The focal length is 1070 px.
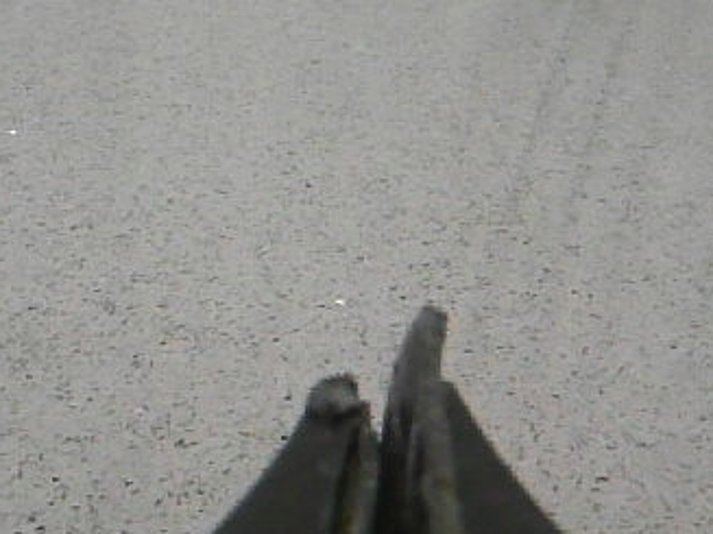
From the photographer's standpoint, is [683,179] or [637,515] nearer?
[637,515]

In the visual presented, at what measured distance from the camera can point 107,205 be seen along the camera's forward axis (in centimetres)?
48.0

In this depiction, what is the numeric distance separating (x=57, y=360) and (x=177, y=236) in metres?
0.091

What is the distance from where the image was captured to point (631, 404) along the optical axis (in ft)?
1.245

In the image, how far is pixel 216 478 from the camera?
34.2cm

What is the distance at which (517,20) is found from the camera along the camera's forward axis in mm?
708

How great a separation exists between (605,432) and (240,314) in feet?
0.471

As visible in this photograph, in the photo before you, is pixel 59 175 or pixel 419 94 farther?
pixel 419 94

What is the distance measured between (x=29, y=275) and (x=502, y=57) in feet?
1.106

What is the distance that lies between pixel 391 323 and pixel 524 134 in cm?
19.1

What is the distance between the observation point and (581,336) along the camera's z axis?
1.355 ft

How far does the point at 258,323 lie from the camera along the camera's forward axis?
41.2 centimetres

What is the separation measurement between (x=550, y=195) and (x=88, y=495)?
0.266 meters

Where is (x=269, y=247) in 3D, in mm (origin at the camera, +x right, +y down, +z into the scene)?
(-37, -8, 458)

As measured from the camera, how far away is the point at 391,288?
1.427 feet

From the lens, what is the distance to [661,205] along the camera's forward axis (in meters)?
0.501

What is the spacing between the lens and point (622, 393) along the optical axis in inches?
15.16

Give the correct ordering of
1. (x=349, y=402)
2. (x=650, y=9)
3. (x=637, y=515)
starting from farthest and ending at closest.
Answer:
1. (x=650, y=9)
2. (x=637, y=515)
3. (x=349, y=402)

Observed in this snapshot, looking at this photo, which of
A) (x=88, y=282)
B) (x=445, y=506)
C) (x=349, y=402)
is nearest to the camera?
(x=445, y=506)

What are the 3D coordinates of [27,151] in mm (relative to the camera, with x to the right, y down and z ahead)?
(-158, -56, 520)

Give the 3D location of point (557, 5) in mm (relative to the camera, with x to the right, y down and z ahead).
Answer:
(141, -183, 737)

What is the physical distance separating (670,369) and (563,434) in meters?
0.059

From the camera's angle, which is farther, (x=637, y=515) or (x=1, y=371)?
(x=1, y=371)
